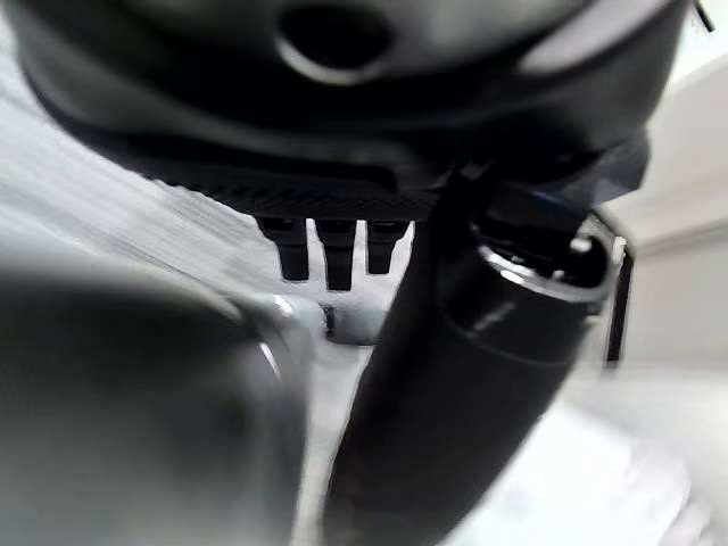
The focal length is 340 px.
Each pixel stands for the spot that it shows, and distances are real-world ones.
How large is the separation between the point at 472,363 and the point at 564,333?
19 mm

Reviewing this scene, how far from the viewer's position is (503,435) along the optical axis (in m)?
0.08

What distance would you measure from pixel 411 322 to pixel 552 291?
32mm

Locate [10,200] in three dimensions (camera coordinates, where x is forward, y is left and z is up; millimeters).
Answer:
(439, 478, 111)

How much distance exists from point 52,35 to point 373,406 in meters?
0.09

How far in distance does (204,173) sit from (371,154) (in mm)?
31

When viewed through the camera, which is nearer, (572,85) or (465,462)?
(572,85)

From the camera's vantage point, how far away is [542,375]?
7.2 cm

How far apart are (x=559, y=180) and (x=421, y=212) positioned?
0.03 m

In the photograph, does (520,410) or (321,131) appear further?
(520,410)

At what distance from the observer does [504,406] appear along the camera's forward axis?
0.254 ft

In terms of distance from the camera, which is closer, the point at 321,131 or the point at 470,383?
the point at 321,131

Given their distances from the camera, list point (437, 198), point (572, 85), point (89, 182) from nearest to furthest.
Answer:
point (572, 85) → point (437, 198) → point (89, 182)

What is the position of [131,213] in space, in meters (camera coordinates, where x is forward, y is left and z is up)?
(0.497, 0.358, 0.105)

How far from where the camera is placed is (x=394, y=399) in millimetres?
89

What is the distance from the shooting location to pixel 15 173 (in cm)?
44.3

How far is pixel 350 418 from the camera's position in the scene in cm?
10.8

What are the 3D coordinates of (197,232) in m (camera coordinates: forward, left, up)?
(0.532, 0.282, 0.083)

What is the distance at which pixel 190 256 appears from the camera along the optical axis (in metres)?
0.53

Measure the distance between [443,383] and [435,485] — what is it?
1.32 inches

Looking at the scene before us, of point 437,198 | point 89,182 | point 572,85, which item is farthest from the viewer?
point 89,182

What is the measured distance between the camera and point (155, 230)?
1.668ft

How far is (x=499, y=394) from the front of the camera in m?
0.08
